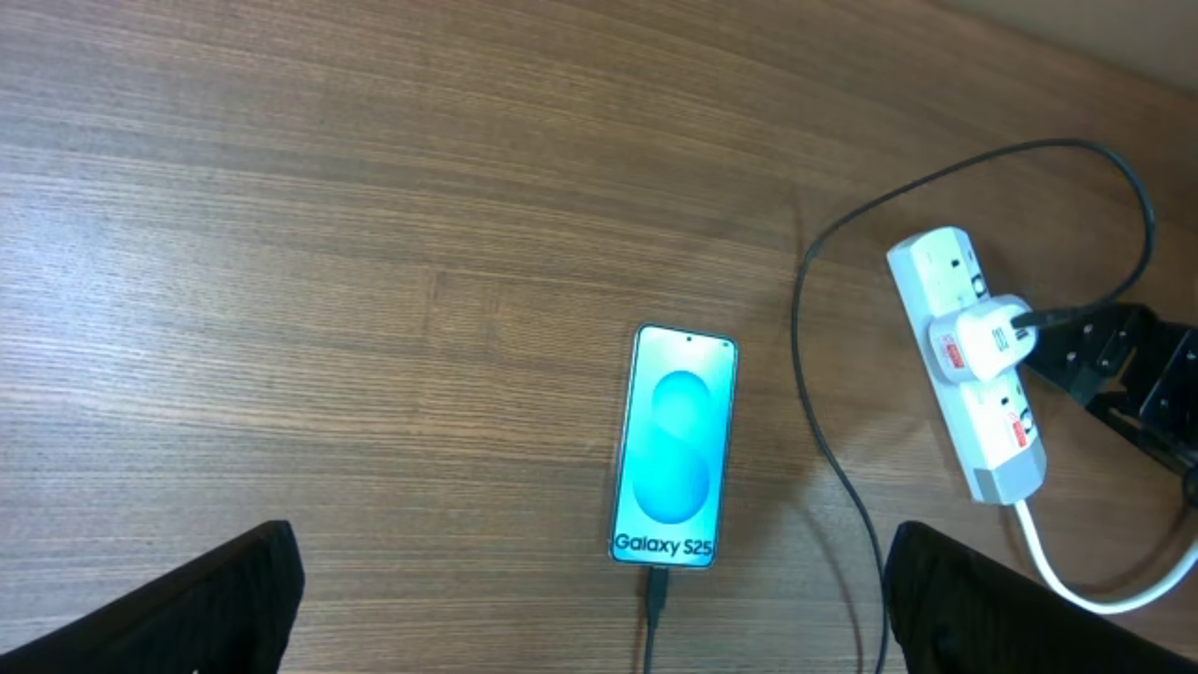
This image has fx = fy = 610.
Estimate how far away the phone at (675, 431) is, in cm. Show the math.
Real span ≈ 14.5 cm
Opposite edges: (660, 564), (688, 332)
Span in the image = sqrt((688 - 660)^2 + (564 - 332)^2) = 234 px
Distance from the camera = focal length * real span / span in the image = 610 * 14.5 / 234 = 37.8 cm
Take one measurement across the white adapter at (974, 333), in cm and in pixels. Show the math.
Real span ≈ 20.6 cm
Opposite edges: (938, 229), (1031, 492)
Span in the image = sqrt((1031 - 938)^2 + (492 - 229)^2) = 279 px
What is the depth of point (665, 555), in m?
0.371
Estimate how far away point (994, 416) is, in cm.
43.9
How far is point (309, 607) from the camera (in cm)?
31.8
